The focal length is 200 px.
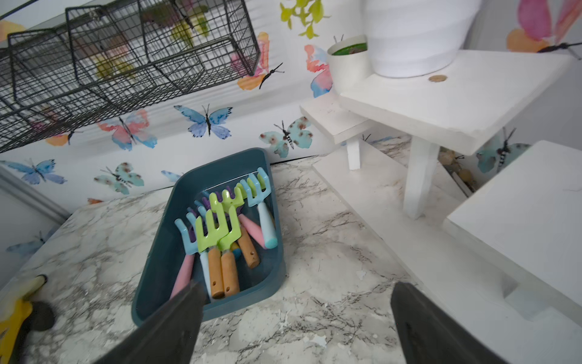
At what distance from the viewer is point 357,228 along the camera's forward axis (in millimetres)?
383

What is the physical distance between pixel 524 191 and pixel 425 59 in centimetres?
15.5

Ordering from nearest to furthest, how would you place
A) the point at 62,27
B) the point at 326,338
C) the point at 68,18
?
1. the point at 326,338
2. the point at 68,18
3. the point at 62,27

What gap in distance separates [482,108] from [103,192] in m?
0.915

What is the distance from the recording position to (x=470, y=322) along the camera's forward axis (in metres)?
0.251

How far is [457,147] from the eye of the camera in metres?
0.163

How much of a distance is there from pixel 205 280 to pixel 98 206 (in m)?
0.589

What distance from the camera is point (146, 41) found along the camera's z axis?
1.277 ft

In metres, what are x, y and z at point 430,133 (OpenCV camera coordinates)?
(0.120, -0.038, 0.177)

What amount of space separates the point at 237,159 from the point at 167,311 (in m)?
0.482

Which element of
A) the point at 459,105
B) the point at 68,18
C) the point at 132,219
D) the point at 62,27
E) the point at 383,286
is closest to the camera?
the point at 459,105

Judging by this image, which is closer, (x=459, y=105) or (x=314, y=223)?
(x=459, y=105)

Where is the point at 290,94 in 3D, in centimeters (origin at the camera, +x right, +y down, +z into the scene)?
(-0.4, -19.3, 49.2)

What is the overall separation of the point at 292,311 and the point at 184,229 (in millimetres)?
273

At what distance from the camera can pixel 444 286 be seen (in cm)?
27.9

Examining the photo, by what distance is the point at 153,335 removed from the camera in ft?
0.211

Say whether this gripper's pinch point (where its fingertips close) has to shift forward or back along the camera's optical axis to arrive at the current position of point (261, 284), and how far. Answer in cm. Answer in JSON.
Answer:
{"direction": "forward", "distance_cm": 18.8}

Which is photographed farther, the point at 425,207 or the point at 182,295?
the point at 425,207

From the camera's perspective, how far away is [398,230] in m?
0.346

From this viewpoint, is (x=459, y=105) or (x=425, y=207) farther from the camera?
(x=425, y=207)

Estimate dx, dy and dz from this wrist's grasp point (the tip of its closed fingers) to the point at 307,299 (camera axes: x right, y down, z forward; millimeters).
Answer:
(24, 124, 226)

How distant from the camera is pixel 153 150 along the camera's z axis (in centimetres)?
56.6

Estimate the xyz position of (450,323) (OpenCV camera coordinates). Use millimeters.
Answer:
(53, 45, 68)

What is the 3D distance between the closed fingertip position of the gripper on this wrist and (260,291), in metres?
0.219

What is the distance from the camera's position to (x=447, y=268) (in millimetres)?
291

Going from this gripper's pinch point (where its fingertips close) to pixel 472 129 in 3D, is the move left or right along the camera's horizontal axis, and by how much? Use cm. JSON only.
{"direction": "right", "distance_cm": 13.7}

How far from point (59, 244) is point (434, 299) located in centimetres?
90.7
